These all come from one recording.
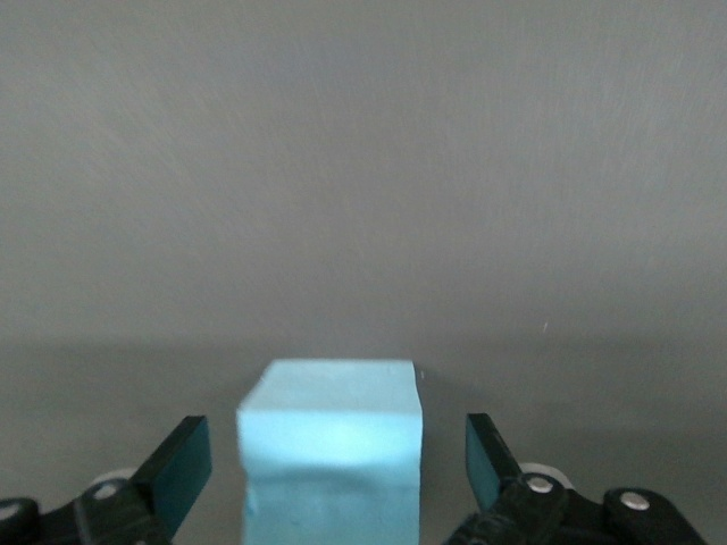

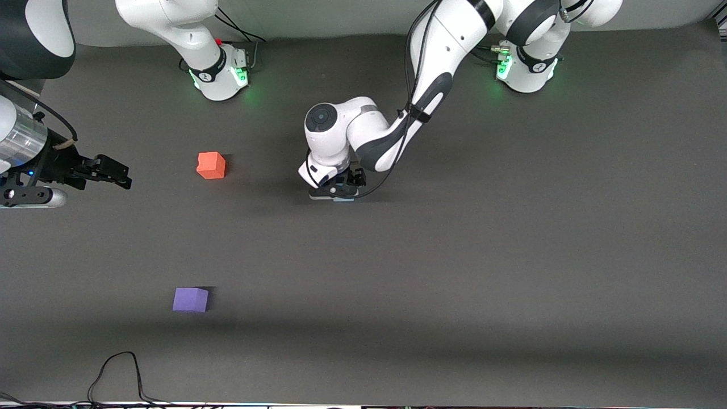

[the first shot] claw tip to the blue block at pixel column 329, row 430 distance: 3.3 centimetres
